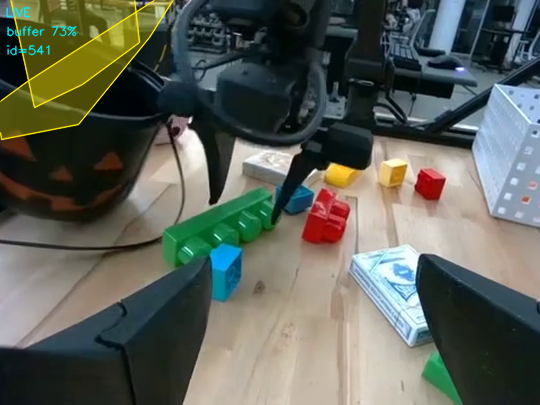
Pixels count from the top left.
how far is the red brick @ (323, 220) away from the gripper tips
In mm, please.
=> 259mm
